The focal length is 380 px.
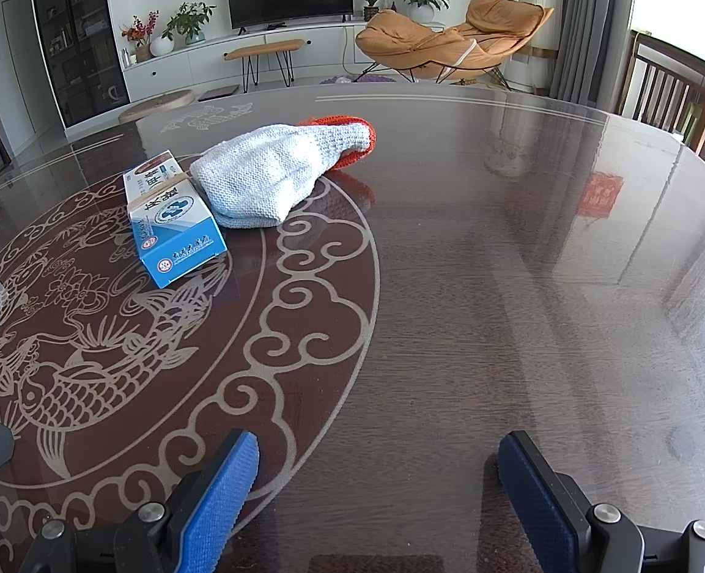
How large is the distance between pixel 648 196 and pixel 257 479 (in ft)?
1.13

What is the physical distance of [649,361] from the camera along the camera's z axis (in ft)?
0.43

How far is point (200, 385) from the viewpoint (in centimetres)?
13.8

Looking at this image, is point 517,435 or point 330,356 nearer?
point 517,435

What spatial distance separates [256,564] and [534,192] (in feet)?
0.84

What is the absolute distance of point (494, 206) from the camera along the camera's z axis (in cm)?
21.7

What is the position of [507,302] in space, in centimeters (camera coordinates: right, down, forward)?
(7.0, 0.6, 16.1)

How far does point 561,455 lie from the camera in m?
0.11

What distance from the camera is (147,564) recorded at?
0.162 ft

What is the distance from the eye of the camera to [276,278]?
17.8 centimetres

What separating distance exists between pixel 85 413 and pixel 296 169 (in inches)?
6.44

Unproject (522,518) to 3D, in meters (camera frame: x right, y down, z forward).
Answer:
(0.047, 0.063, 0.082)

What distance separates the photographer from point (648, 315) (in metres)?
0.15

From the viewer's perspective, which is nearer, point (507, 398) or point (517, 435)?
point (517, 435)

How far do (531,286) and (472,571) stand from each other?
130 millimetres

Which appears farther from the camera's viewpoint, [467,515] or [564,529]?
[467,515]

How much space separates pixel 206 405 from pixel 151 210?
4.77 inches

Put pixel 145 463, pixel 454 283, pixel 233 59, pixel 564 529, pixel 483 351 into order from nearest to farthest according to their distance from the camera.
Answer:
pixel 564 529 → pixel 145 463 → pixel 483 351 → pixel 454 283 → pixel 233 59

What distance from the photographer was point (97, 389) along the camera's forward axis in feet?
0.45

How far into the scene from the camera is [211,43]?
2.21m

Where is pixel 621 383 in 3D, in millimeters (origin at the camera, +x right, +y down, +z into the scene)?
(114, 38, 126)

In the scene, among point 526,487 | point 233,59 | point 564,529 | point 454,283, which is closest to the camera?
point 564,529

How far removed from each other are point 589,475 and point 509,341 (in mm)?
64
